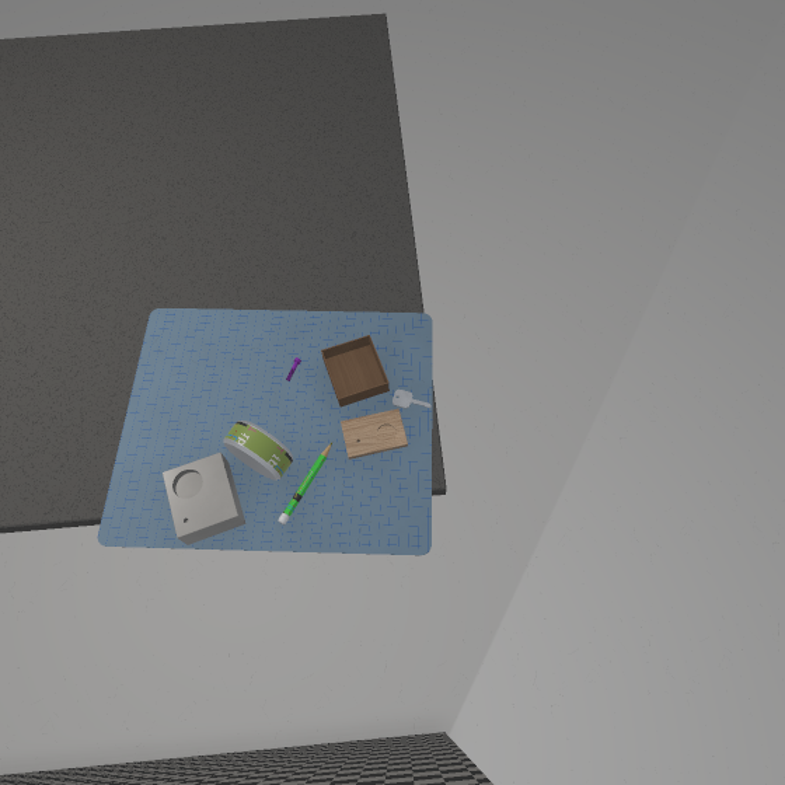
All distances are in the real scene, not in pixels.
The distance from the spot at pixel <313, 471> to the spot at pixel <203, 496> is 0.136 m.
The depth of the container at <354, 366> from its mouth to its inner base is 0.025 m.
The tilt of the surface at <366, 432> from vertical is 89 degrees.
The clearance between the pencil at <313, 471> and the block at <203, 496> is 0.041 m.
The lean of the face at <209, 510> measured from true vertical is 90 degrees.
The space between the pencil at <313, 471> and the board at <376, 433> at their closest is 0.016 m.
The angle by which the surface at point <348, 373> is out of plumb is 90 degrees.
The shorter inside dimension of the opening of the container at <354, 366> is 0.068 m.
